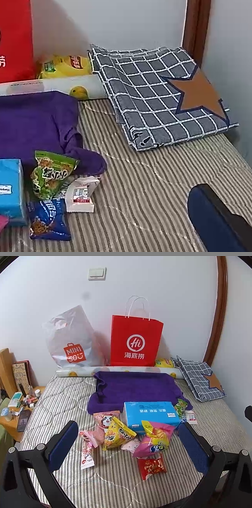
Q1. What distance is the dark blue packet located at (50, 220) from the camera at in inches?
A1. 12.9 inches

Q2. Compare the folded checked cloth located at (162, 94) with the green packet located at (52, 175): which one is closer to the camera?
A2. the green packet

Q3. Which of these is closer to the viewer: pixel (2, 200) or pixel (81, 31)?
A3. pixel (2, 200)

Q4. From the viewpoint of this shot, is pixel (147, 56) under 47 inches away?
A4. yes

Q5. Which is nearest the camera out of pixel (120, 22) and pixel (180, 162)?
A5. pixel (180, 162)

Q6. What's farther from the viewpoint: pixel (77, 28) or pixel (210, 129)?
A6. pixel (77, 28)

